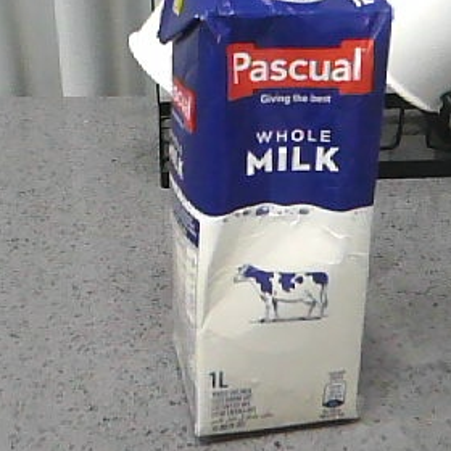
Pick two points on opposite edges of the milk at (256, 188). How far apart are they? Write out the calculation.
True span ≈ 7.9 cm
Edges: (173, 188), (372, 188)
Apparent span = 372 − 173 = 199 px
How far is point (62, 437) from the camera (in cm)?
35.2
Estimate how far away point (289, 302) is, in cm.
31.6
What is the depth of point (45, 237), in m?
0.501
